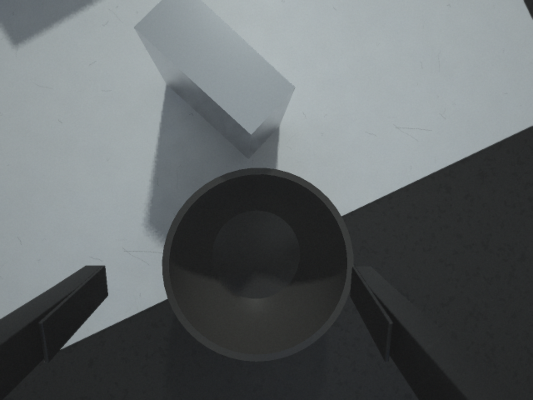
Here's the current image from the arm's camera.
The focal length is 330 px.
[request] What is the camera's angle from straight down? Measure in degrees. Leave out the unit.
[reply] 5
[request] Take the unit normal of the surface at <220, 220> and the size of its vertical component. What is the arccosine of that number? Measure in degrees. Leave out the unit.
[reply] 45
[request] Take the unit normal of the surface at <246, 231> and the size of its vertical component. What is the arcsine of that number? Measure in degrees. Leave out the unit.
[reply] 90
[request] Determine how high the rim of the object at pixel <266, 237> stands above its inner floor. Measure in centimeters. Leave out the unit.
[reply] 3.3
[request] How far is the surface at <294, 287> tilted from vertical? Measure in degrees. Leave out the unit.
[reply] 45
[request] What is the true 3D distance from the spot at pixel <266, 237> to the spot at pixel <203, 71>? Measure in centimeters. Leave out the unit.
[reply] 8.7
